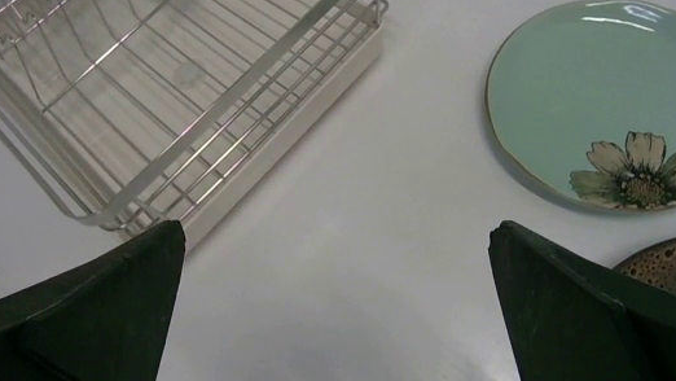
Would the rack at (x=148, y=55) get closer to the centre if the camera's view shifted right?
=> no
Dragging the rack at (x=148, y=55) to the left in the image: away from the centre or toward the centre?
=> away from the centre
